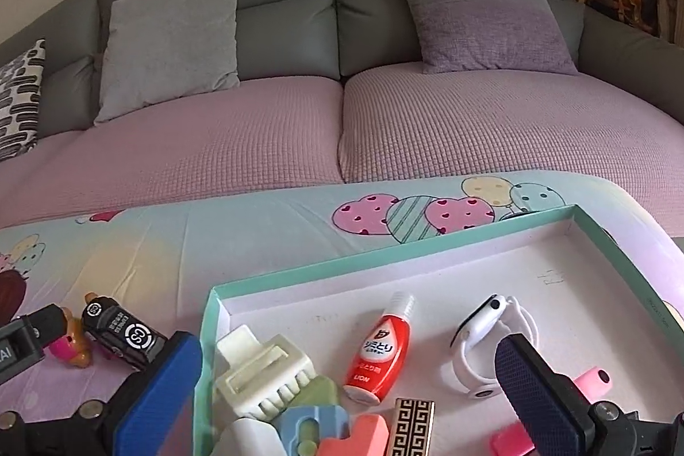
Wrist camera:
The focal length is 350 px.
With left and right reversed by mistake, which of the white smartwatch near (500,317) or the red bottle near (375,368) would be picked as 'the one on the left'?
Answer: The white smartwatch.
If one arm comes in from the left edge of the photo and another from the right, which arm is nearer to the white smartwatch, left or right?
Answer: Right.
